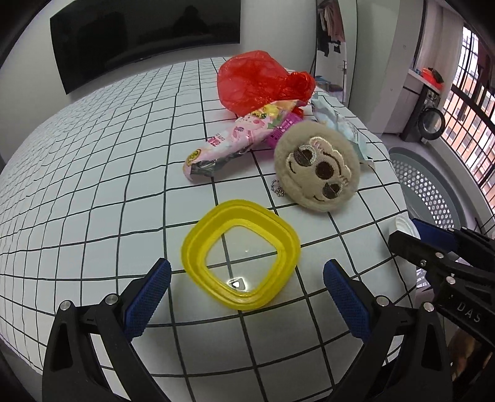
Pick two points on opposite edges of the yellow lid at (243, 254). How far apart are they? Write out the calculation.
True span ≈ 7.3 cm
Edges: (199, 220), (283, 286)
Span in the image = sqrt((283 - 199)^2 + (286 - 220)^2) = 107 px
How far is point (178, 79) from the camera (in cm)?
37.3
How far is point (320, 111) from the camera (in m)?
0.19
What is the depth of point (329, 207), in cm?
14.1
